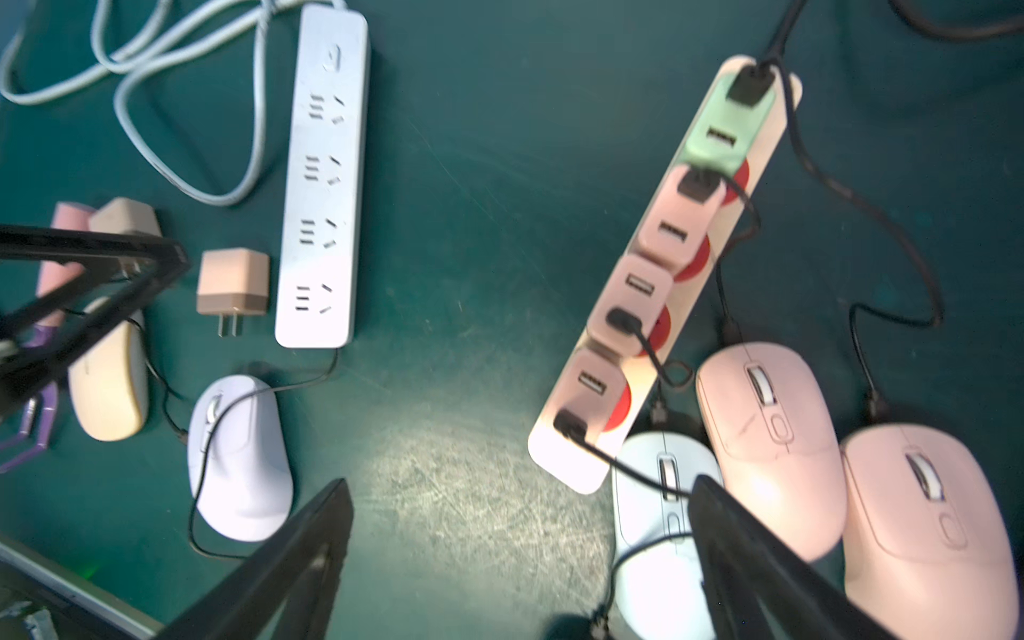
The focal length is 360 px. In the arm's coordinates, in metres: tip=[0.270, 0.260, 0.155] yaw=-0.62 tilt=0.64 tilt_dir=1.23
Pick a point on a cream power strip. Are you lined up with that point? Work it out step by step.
Cream power strip: at (566, 471)
Spot straight below the gripper: (561, 430)
Gap right in the picture ~ 0.002 m
Gap up in the picture ~ -0.022 m
Picture right, in the arm's axes = (cos(yaw), sin(yaw)) = (cos(-0.62), sin(-0.62)) = (0.814, -0.581)
Picture up, in the arm's axes = (-sin(yaw), cos(yaw)) = (0.581, 0.814)
Move = gap right * picture right + gap up * picture up = 0.002 * (0.814, -0.581) + (-0.022) * (0.581, 0.814) = (-0.011, -0.019) m
Goal = tip + move = (0.270, 0.260) + (-0.011, -0.019) = (0.259, 0.241) m
Length of the move = sqrt((-0.011)**2 + (-0.019)**2) = 0.022 m
Lined up (within 0.02 m)? 0.022 >= 0.02, so no
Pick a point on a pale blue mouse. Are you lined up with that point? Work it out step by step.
Pale blue mouse: at (647, 583)
Spot straight below the gripper: (561, 430)
Gap right in the picture ~ 0.044 m
Gap up in the picture ~ -0.072 m
Picture right, in the arm's axes = (cos(yaw), sin(yaw)) = (cos(-0.62), sin(-0.62)) = (0.814, -0.581)
Picture up, in the arm's axes = (-sin(yaw), cos(yaw)) = (0.581, 0.814)
Move = gap right * picture right + gap up * picture up = 0.044 * (0.814, -0.581) + (-0.072) * (0.581, 0.814) = (-0.006, -0.084) m
Goal = tip + move = (0.270, 0.260) + (-0.006, -0.084) = (0.264, 0.176) m
Length of the move = sqrt((-0.006)**2 + (-0.084)**2) = 0.084 m
Lined up (within 0.02 m)? 0.084 >= 0.02, so no
